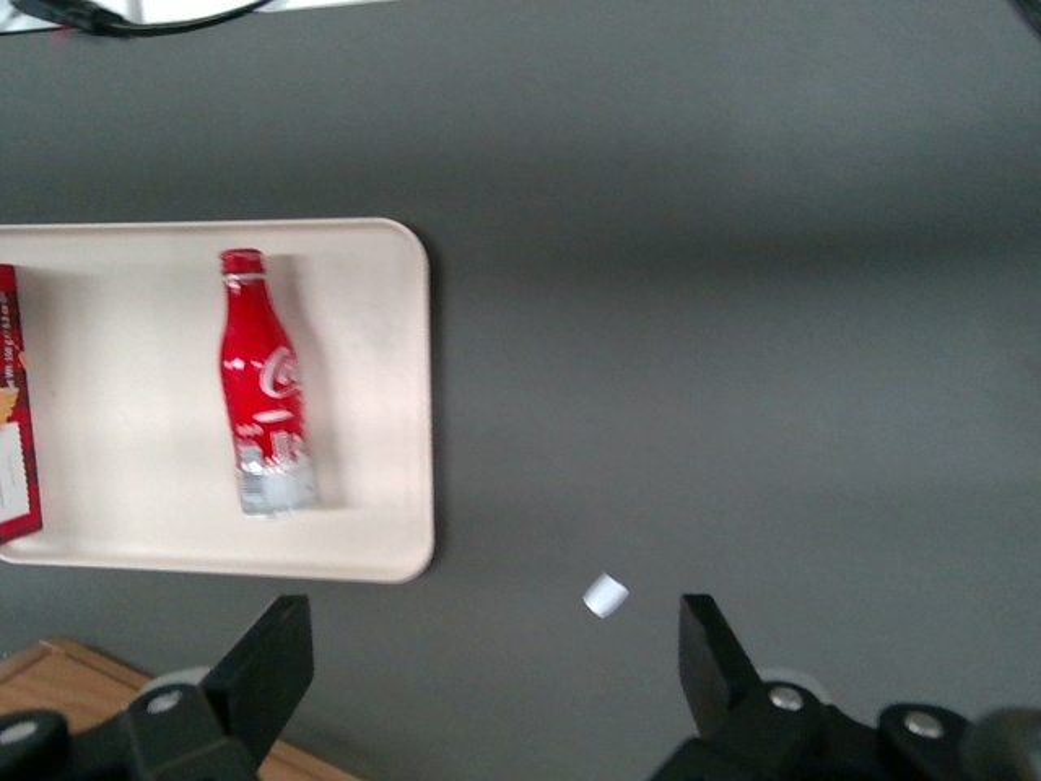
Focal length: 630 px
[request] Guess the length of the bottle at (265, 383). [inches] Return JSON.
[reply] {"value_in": 7.6}
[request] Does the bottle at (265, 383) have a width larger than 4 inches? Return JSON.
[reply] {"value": false}
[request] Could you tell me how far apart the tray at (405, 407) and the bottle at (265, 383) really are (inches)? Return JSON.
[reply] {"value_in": 3.9}
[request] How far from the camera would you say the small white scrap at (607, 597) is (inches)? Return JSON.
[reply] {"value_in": 18.5}
